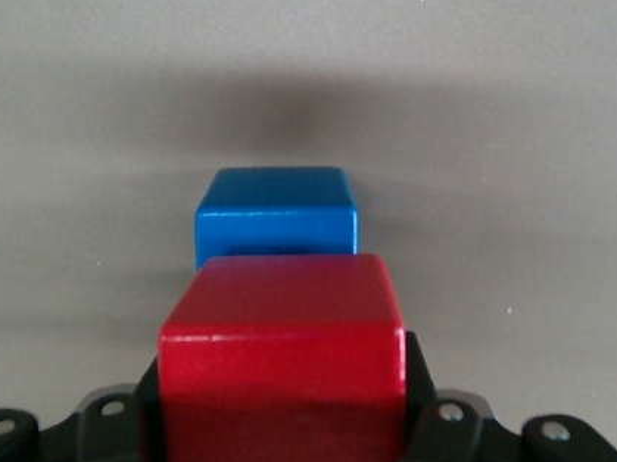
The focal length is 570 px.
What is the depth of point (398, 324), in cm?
12.3
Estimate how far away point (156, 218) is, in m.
0.22
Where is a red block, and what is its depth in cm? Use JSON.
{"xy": [281, 343], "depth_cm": 11.9}
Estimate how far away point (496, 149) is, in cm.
22.2
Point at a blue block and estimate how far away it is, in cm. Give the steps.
Location: (276, 215)
Endpoints: (195, 221), (355, 204)
Span in the image = √((355 - 195)² + (221 - 204)²) = 161 px
True span ≈ 4.8 cm
Distance from the camera = focal length × true span / span in the image = 570 × 4.8 / 161 = 17.0 cm
